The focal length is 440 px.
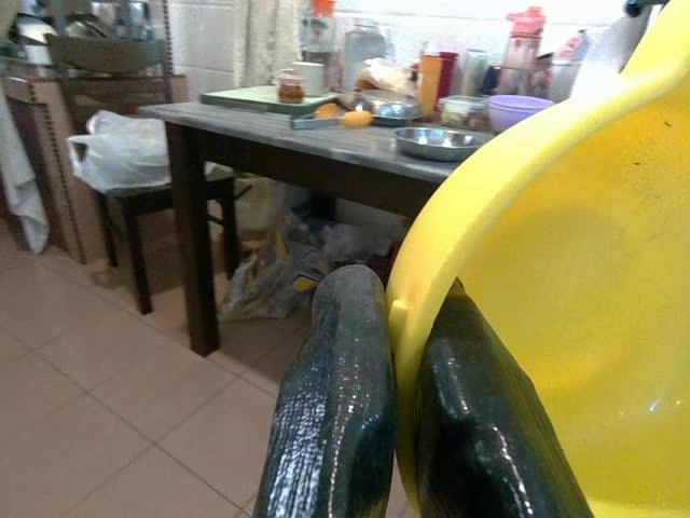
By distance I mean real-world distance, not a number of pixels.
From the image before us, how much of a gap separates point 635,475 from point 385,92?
102.7 cm

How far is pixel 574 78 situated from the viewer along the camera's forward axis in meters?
1.081

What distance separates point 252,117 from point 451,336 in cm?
99.5

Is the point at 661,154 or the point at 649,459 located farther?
the point at 649,459

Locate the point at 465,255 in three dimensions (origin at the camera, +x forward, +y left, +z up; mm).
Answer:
(65, -18, 0)

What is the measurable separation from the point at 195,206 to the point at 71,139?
21.01 inches

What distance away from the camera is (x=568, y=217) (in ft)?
0.390

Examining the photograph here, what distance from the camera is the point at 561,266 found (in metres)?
0.124

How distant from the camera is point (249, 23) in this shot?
1.536 metres

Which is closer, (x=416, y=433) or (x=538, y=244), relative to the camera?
(x=416, y=433)

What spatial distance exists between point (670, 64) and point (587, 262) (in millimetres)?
72

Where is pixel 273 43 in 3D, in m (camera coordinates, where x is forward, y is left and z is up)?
(1.502, 0.253, 0.720)

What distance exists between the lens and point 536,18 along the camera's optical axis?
990 millimetres

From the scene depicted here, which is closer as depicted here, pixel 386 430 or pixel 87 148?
pixel 386 430

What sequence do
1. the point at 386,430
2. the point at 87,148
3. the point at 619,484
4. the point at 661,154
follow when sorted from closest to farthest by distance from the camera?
the point at 386,430, the point at 661,154, the point at 619,484, the point at 87,148

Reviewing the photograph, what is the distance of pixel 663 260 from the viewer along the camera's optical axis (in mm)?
125

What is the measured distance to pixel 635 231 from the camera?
0.124 metres

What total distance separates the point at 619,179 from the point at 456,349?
8.5cm

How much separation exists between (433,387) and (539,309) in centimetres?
8.0

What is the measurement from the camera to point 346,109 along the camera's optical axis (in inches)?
44.84

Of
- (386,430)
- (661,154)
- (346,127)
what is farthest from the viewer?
(346,127)

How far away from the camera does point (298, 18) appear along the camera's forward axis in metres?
1.422

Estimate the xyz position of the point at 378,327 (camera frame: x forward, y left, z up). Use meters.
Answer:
(0.066, -0.005, -0.011)
